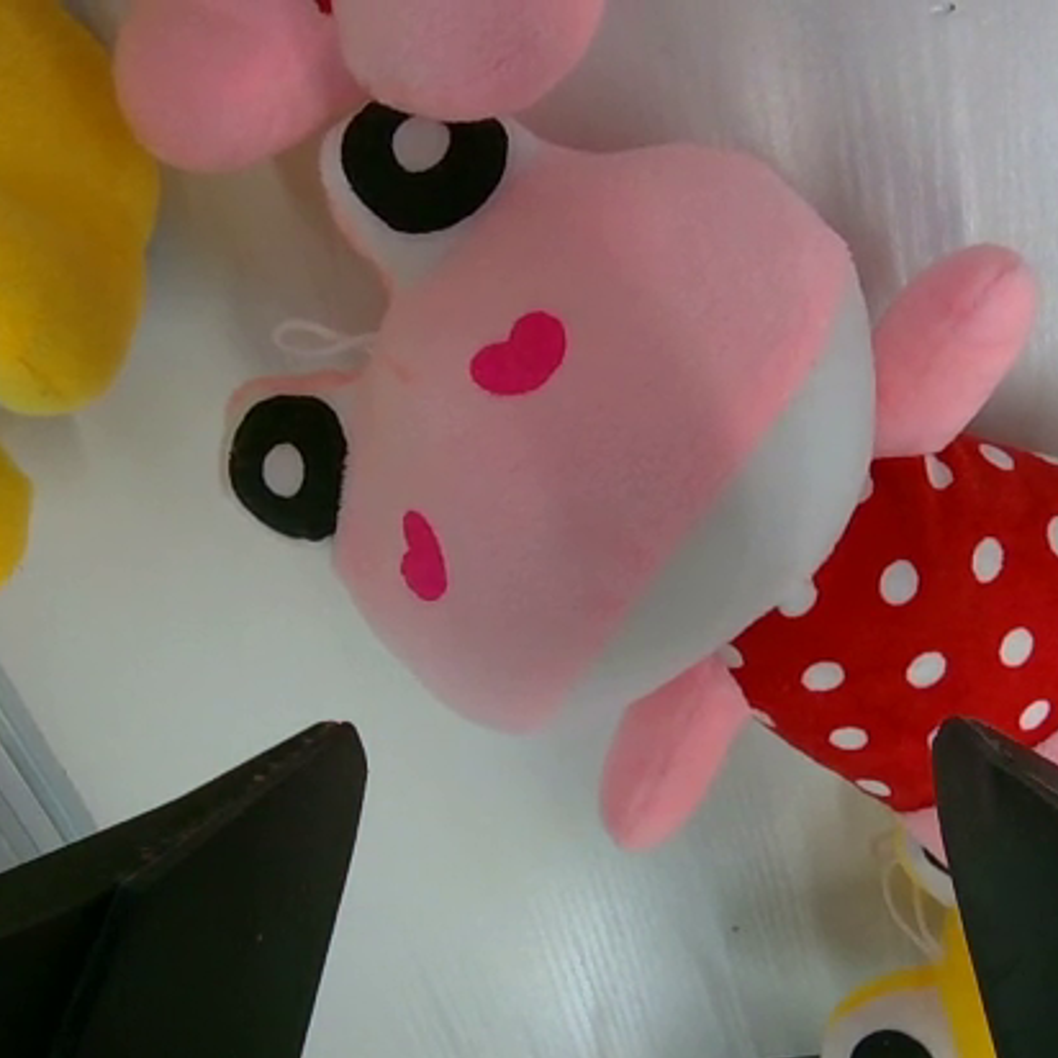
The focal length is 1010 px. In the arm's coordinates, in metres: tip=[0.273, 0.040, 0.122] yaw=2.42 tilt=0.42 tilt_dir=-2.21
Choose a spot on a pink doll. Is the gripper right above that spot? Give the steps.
Pink doll: pixel (627, 463)
Spot straight below the gripper: (651, 653)
Error right in the picture ≈ -0.004 m
Error up in the picture ≈ 0.034 m
Picture right, in the arm's axes = (cos(yaw), sin(yaw)) = (cos(2.42), sin(2.42)) = (-0.751, 0.661)
Picture up, in the arm's axes = (-sin(yaw), cos(yaw)) = (-0.661, -0.751)
Move = error right × picture right + error up × picture up = -0.004 × (-0.751, 0.661) + 0.034 × (-0.661, -0.751) = (-0.019, -0.028) m
New position = tip + move = (0.273, 0.040) + (-0.019, -0.028) = (0.254, 0.012) m
Length of the move = √((-0.019)² + (-0.028)²) = 0.034 m
Lined up (within 0.02 m)? 0.034 ≥ 0.02, so no
